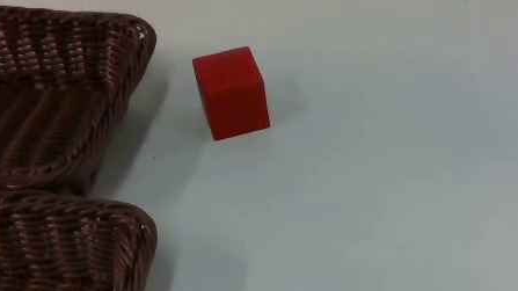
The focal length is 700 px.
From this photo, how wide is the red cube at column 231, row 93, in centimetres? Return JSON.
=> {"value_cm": 5.0}
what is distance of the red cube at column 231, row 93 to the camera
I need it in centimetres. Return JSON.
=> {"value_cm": 55.2}
